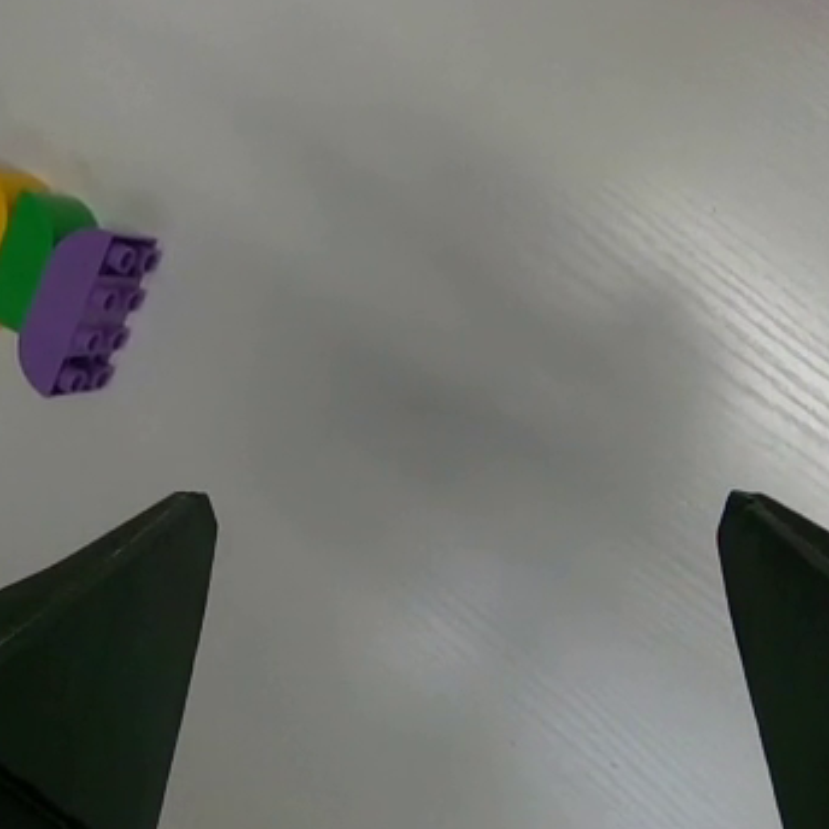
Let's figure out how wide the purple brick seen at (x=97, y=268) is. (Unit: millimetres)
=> 35 mm
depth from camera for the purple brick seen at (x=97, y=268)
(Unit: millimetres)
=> 325 mm
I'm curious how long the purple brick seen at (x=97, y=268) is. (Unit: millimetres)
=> 62 mm
